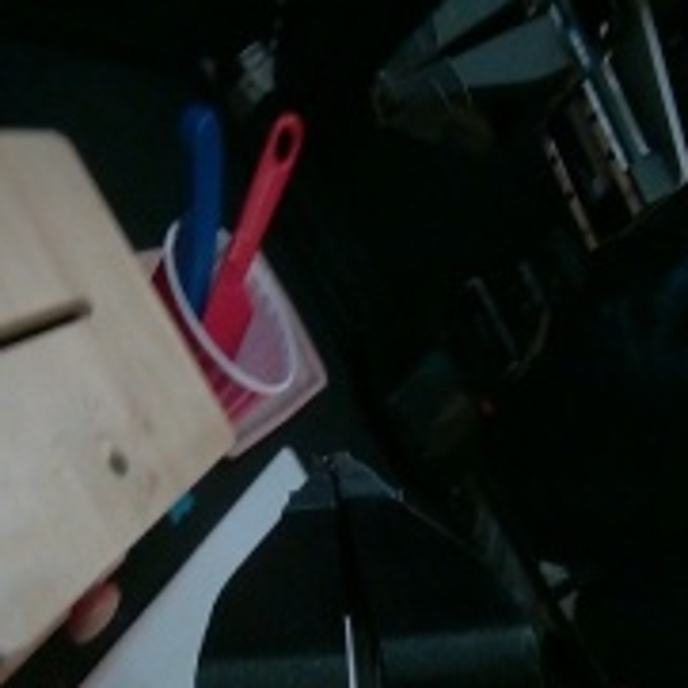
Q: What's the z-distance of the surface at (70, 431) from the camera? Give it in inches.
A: That's 8.1 in.
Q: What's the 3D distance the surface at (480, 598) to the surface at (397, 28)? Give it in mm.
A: ~751 mm
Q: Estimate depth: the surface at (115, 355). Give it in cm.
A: Close to 23.7 cm.
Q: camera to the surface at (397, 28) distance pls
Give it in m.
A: Around 0.760 m.
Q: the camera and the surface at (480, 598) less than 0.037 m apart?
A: No
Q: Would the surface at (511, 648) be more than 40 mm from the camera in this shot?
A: Yes
